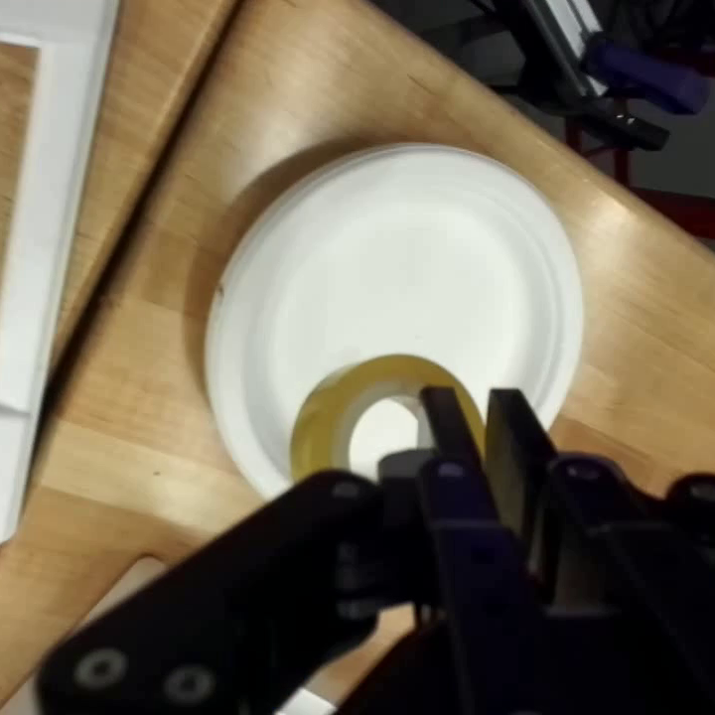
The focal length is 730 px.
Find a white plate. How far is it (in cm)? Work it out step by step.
Pixel: (403, 256)
Edge pixels: (206, 354), (573, 256)
Size in the image = √((573 − 206)² + (354 − 256)²) = 380 px
Real size ≈ 14.5 cm
Depth = focal length × real size / size in the image = 730 × 14.5 / 380 = 27.9 cm
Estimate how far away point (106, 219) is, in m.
0.240
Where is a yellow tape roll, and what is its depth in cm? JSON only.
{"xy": [385, 378], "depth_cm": 17.7}
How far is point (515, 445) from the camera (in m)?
0.142
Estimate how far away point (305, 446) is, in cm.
17.3
